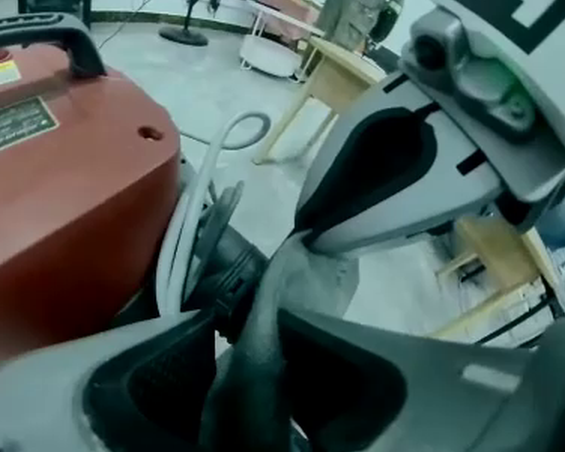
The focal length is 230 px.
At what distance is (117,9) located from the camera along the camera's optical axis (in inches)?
40.93

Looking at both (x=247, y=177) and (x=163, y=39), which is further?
(x=163, y=39)

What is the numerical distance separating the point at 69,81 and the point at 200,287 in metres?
0.136

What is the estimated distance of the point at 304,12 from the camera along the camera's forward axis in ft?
5.644

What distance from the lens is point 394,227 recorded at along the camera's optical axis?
10.5 centimetres

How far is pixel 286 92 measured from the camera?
55.40 inches

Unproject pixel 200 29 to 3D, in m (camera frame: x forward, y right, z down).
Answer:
(1.665, -0.751, -1.972)

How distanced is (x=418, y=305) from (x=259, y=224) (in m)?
0.685

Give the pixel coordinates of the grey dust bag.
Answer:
(262, 406)

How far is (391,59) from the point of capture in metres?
2.424

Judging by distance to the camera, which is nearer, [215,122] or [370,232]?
[370,232]

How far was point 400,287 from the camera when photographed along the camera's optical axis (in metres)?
0.823

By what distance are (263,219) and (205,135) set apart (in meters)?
0.409

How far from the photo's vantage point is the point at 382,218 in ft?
0.360

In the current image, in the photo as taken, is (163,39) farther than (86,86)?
Yes

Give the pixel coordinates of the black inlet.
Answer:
(229, 257)

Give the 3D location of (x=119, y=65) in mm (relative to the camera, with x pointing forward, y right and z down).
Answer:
(801, -821, -830)

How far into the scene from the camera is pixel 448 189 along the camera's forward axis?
91 millimetres

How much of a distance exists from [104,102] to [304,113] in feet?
4.608
